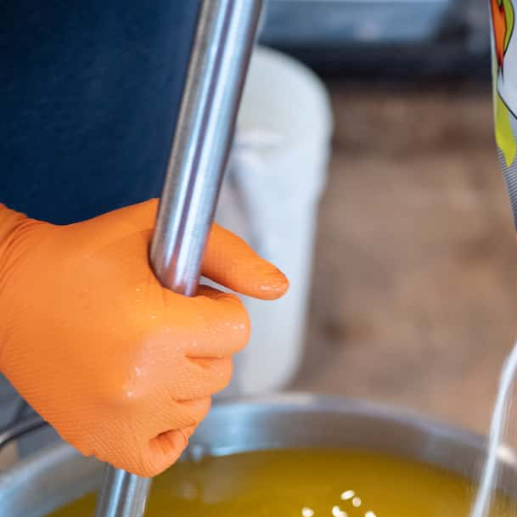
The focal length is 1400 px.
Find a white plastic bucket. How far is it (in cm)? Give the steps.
Position in the image: (277, 208)
Edges: (264, 391), (284, 55)
Apparent span = sqrt((284 - 264)^2 + (391 - 55)^2) = 337 px
True span ≈ 37.0 cm
Distance = focal length * true span / apparent span = 1400 * 37.0 / 337 = 153.7 cm
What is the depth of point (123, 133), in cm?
111.8
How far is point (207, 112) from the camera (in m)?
0.86
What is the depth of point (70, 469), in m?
1.08
